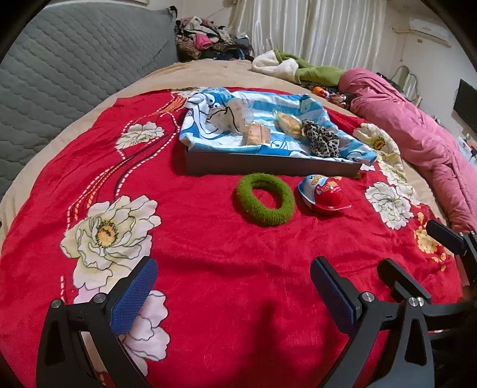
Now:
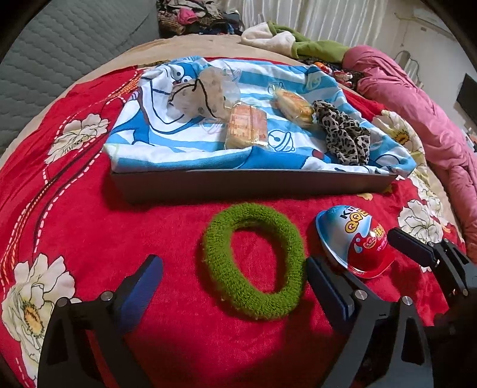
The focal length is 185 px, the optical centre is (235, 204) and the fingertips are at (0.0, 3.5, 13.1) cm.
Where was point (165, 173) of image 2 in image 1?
[218, 153]
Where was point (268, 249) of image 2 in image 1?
[270, 197]
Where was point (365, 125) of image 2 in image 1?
[340, 134]
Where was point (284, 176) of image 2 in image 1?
[279, 160]
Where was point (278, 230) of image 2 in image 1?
[276, 185]
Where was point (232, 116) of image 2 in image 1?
[249, 130]
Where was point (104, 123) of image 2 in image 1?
[159, 129]
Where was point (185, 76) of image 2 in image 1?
[216, 103]
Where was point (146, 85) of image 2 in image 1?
[195, 107]
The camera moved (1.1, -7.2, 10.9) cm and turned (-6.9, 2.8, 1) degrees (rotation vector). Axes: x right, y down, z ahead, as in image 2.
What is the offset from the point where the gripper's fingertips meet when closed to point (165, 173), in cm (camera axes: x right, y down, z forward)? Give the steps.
Same point in image 1: (218, 153)
Lens distortion: small
With the camera's turn undone = (218, 153) rotated by (6.9, -2.8, -1) degrees = (207, 128)
Disparity in y = 128 − 173 = -45 px
Pixels from centre = 128 − 204 = -76 px
Depth = (focal length × move down − pixels from centre × move ahead) / disparity = (185 × (-7.2) − (-76) × 10.9) / (-45) = (-1332 − (-828.4)) / (-45) = -503.6 / (-45) = 11.2 cm
Right of the camera ≈ -4.5 cm
Down from the camera ≈ -2.0 cm
Offset = (right, down, depth) − fingertips = (-4.5, -2.0, 11.2) − (0.0, 3.5, 13.1) = (-4.5, -5.5, -1.9) cm
Would the fingertips close on that exact spot? no
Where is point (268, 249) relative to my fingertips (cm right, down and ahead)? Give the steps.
Same point in image 1: (270, 197)
Lens distortion: small
With the camera's turn undone = (270, 197) rotated by (6.9, -2.8, -1) degrees = (261, 174)
Disparity in y = 174 − 249 = -75 px
Pixels from centre = 174 − 204 = -30 px
Depth = (focal length × move down − pixels from centre × move ahead) / disparity = (185 × (-7.2) − (-30) × 10.9) / (-75) = (-1332 − (-327)) / (-75) = -1005 / (-75) = 13.4 cm
Right of the camera = (x − centre x) × depth / focal length = (268 − 235) × 13.4 / 185 = 2.4 cm
Down from the camera = (y − centre y) × depth / focal length = (249 − 204) × 13.4 / 185 = 3.3 cm
Offset = (right, down, depth) − fingertips = (2.4, 3.3, 13.4) − (0.0, 3.5, 13.1) = (2.4, -0.2, 0.3) cm
Would the fingertips close on that exact spot? maybe
